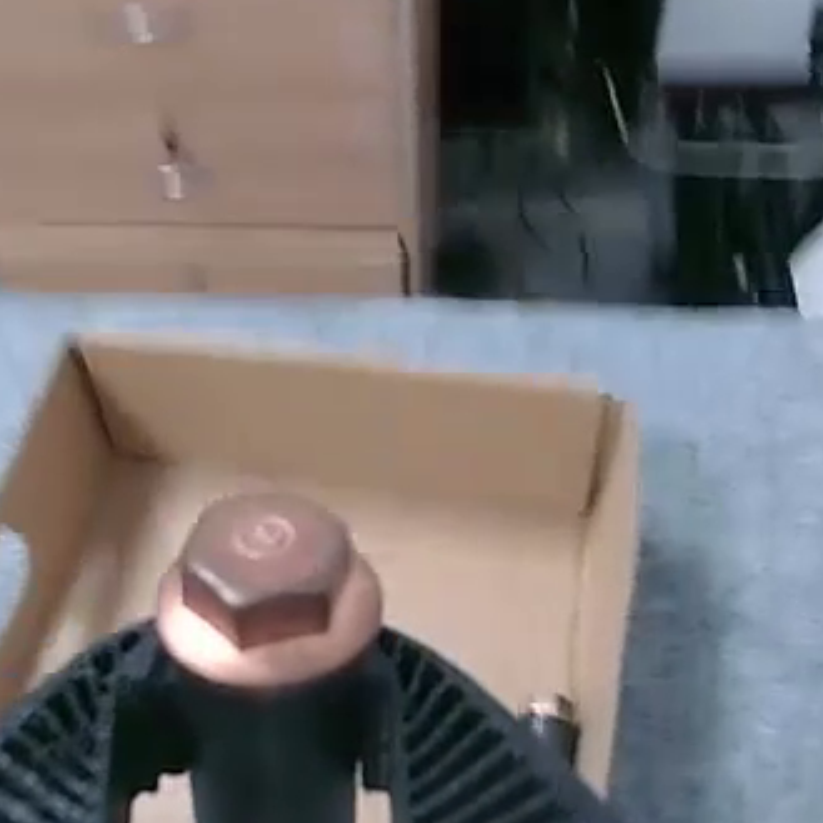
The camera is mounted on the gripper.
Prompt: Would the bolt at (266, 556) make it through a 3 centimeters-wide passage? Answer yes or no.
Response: yes

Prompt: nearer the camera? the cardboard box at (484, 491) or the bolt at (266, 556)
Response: bolt

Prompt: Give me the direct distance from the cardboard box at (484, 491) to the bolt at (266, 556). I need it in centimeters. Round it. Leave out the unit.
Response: 29

